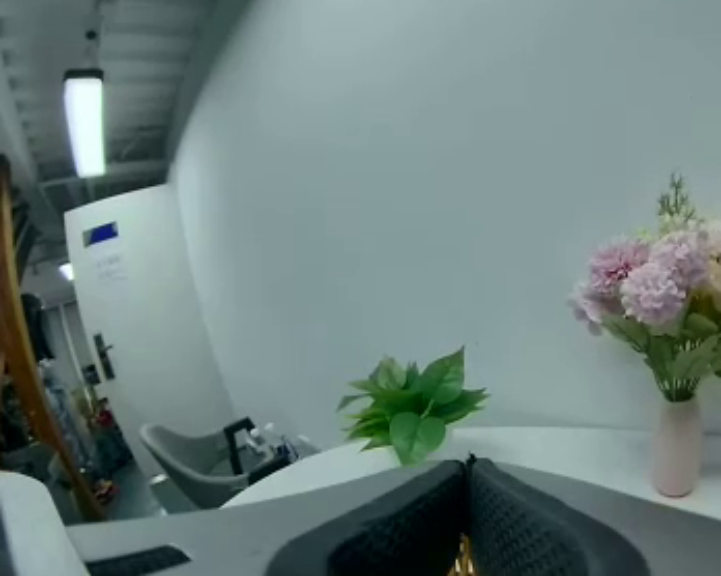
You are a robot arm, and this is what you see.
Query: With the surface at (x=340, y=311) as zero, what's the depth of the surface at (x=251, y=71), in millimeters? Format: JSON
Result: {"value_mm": 225}
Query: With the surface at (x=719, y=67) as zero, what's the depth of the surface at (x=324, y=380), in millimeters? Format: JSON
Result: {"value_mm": 852}
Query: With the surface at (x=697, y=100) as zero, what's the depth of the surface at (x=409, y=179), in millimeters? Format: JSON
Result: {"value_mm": 383}
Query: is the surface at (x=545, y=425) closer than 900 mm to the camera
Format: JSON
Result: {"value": true}
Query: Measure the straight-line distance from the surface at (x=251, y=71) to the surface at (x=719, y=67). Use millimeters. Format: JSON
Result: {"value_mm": 1330}
